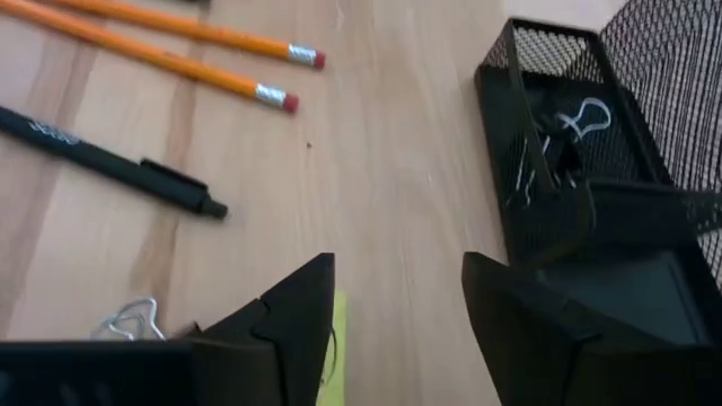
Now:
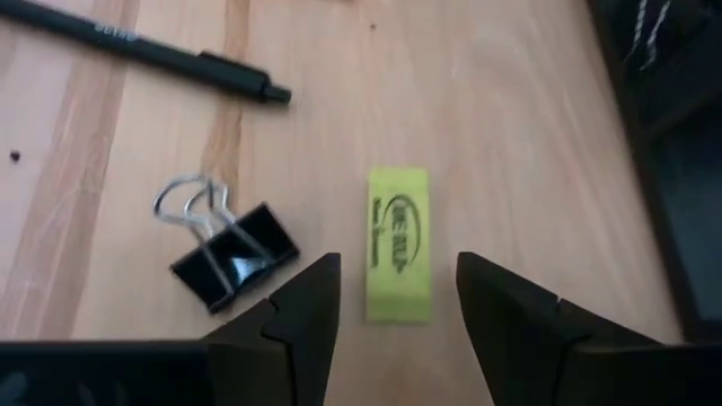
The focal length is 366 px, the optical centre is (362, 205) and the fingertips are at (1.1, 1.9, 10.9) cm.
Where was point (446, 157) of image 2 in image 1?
[362, 278]
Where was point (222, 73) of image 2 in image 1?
[162, 185]
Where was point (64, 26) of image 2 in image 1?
[1, 122]
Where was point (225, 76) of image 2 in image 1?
[164, 188]
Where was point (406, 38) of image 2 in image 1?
[338, 161]
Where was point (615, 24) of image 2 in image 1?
[503, 168]
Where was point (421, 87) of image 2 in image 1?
[347, 209]
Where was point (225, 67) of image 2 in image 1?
[165, 178]
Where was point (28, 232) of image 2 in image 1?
out of view
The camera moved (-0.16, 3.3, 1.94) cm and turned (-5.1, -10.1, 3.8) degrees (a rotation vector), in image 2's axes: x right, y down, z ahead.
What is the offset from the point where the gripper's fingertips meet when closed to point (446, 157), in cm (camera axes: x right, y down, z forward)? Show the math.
In image 1: (362, 278)
Lens distortion: small
With the camera's turn undone = (362, 278) rotated by (5.1, 10.1, -3.8) degrees = (431, 243)
Shift in y = 243 − 157 = 86 px
Pixels from centre = 243 − 205 = 38 px
Depth = (focal length × move down − pixels from centre × move ahead) / shift = (366 × 3.3 − 38 × 1.94) / 86 = (1207.8 − 73.72) / 86 = 1134.08 / 86 = 13.2 cm
Right of the camera = (x − centre x) × depth / focal length = (446 − 362) × 13.2 / 366 = 3.0 cm
Down from the camera = (y − centre y) × depth / focal length = (157 − 205) × 13.2 / 366 = -1.7 cm
From the fingertips = (right, down, depth) − fingertips = (3.0, -1.7, 13.2) − (1.1, 1.9, 10.9) = (1.9, -3.6, 2.3) cm
Between the fingers? no
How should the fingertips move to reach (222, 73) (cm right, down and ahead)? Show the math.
In image 1: (162, 185)
Lens distortion: small
With the camera's turn undone = (162, 185) rotated by (5.1, 10.1, -3.8) degrees = (236, 165)
Shift in y = 165 − 73 = 92 px
Pixels from centre = 165 − 205 = -40 px
Depth = (focal length × move down − pixels from centre × move ahead) / shift = (366 × 3.3 − (-40) × 1.94) / 92 = (1207.8 − (-77.6)) / 92 = 1285.4 / 92 = 14.0 cm
Right of the camera = (x − centre x) × depth / focal length = (222 − 362) × 14.0 / 366 = -5.4 cm
Down from the camera = (y − centre y) × depth / focal length = (73 − 205) × 14.0 / 366 = -5.0 cm
From the fingertips = (right, down, depth) − fingertips = (-5.4, -5.0, 14.0) − (1.1, 1.9, 10.9) = (-6.5, -6.9, 3.1) cm
Between the fingers? no
